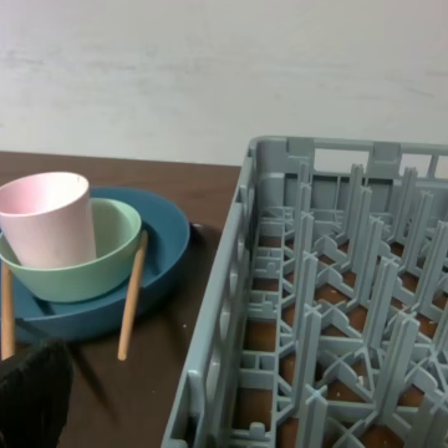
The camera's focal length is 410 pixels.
**Question:** From the camera's view, if a tape measure were pulled out from the pink cup to reach the gripper, which way would it extend, right or left? Return JSON.
**Answer:** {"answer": "right"}

**Question:** If the pink cup slid straight away from the gripper, which way would it move across this image, right or left? Return JSON.
**Answer:** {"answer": "left"}

